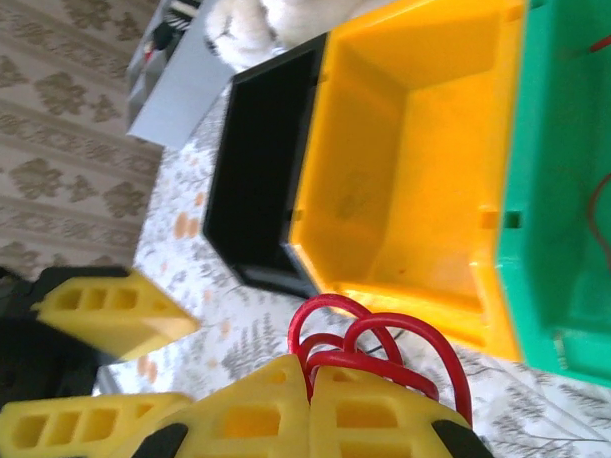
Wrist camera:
[request] Estimate how far from the lens the spot at (25, 300) is. Reply in plain English.
[reply] Around 16.2 centimeters.
[request] please estimate depth for the black bin at (262, 180)
Reply in plain English.
[reply] 35.3 centimeters.
[request] Check if the spot at (76, 133) is closer to camera than the spot at (549, 133).
[reply] No
[request] How far back from the lens is the spot at (467, 62)? Reply in plain English.
[reply] Somewhere near 23.8 centimeters.
